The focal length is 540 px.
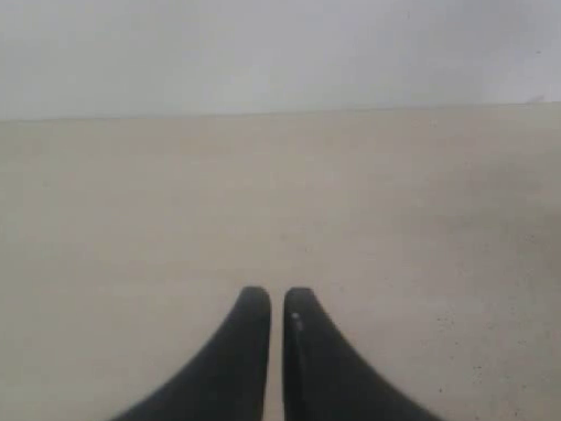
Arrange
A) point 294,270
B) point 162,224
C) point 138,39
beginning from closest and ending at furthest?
point 294,270 < point 162,224 < point 138,39

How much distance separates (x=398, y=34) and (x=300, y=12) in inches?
4.63

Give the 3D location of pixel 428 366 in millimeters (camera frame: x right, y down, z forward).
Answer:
(88, 92, 324)

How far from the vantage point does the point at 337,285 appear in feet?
1.266

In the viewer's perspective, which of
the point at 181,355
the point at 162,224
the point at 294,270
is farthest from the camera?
the point at 162,224

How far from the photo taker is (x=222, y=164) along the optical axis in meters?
0.554

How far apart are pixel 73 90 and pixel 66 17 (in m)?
0.087

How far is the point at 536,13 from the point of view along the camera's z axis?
61.7 cm

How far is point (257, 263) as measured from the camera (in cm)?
41.0

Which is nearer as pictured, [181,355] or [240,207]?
[181,355]

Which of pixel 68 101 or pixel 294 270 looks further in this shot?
pixel 68 101

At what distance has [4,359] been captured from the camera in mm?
338

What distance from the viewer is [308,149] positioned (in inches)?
22.85

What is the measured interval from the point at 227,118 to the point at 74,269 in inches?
12.05

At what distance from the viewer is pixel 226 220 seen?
0.463 m

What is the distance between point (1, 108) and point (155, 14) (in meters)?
0.225

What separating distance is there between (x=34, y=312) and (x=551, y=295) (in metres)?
0.350

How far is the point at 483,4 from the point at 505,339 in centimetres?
42.2

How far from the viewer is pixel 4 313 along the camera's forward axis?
373 millimetres

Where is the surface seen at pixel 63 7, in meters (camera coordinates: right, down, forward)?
(-0.235, -0.220, 0.591)

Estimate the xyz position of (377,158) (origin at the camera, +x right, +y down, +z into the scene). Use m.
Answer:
(0.100, -0.054, 0.559)

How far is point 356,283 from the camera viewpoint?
38.7 centimetres

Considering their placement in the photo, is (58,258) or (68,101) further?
(68,101)
